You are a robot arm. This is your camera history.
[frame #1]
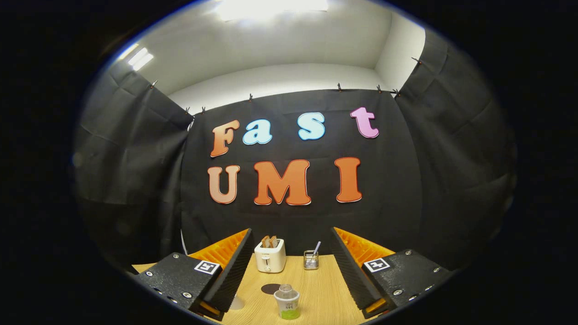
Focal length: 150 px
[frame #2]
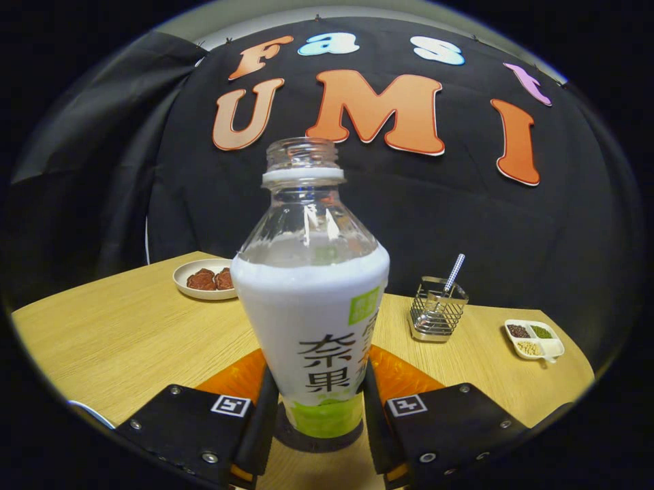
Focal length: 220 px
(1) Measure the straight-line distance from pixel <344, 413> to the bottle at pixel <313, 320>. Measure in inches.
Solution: ~3.9 inches
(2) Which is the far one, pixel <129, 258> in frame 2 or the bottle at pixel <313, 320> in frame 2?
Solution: Pixel <129, 258> in frame 2
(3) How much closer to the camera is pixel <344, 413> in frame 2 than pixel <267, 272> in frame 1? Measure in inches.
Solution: 15.6 inches
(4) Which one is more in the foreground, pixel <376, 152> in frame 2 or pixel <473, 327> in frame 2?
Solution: Pixel <473, 327> in frame 2
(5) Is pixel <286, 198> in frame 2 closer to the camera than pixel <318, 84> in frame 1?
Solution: Yes
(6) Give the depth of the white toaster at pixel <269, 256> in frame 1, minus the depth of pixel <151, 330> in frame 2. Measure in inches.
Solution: 12.2 inches
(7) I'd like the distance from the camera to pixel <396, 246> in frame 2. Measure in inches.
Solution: ~19.5 inches
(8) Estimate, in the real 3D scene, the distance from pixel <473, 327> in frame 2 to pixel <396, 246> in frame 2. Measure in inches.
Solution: ~10.6 inches
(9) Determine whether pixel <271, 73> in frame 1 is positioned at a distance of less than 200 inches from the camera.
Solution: Yes
